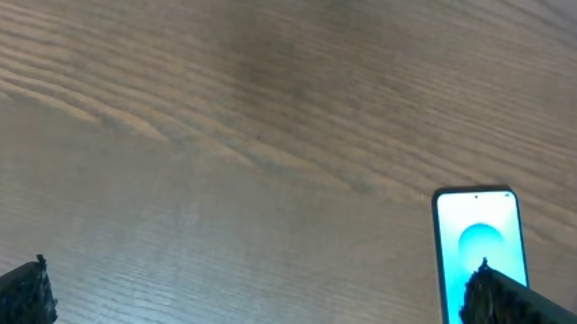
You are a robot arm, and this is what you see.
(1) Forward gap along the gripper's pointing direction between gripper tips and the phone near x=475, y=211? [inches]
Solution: 9.5 in
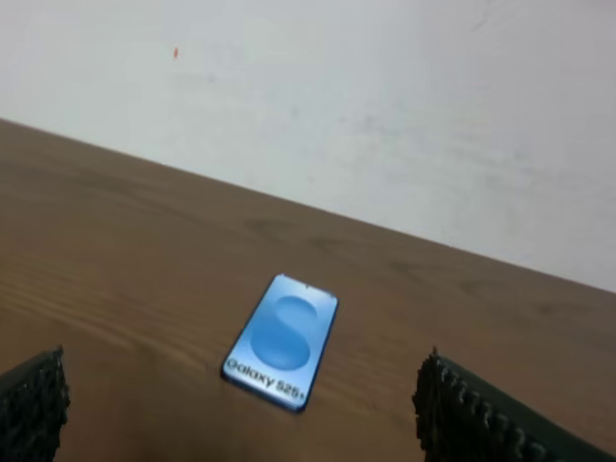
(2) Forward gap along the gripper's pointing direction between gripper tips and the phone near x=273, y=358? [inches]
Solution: 8.1 in
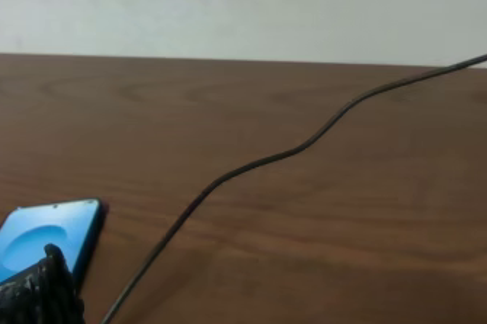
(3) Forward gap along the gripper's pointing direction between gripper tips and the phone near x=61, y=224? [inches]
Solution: 8.8 in
